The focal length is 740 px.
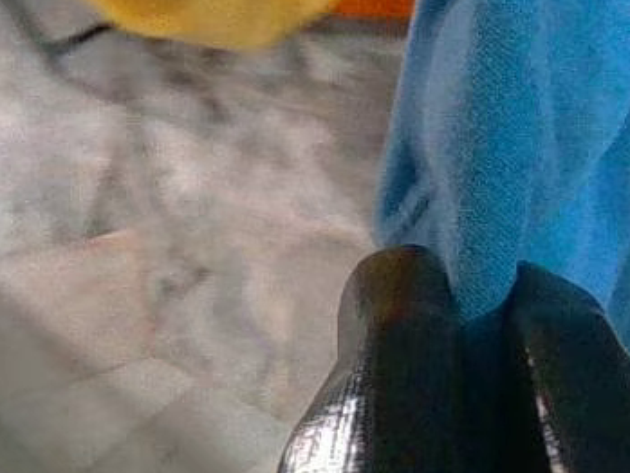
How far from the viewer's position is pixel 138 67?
3.857 ft

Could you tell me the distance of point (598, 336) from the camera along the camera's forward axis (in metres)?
0.067

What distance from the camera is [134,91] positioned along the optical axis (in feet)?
3.764

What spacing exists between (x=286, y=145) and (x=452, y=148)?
96.5 cm

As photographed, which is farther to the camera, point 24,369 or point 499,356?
point 24,369

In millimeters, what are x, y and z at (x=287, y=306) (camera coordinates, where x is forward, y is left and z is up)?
(895, 31, -84)

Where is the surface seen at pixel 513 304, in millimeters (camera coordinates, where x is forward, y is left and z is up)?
(74, -21, -7)

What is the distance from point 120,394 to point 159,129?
1.311ft

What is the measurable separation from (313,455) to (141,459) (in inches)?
32.80

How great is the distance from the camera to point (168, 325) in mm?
908

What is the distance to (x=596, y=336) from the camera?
0.067m

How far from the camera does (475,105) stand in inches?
3.03

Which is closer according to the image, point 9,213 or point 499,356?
point 499,356

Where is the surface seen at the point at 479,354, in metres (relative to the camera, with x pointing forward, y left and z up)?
(0.075, -0.017, -0.012)

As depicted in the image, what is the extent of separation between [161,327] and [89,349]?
88 millimetres

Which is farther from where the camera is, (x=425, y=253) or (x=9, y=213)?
(x=9, y=213)

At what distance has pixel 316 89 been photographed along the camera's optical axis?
3.573ft

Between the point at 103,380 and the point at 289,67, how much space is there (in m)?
0.528

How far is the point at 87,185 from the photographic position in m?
1.050

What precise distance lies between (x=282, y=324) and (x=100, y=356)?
0.718 ft

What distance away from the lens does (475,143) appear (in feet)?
0.251
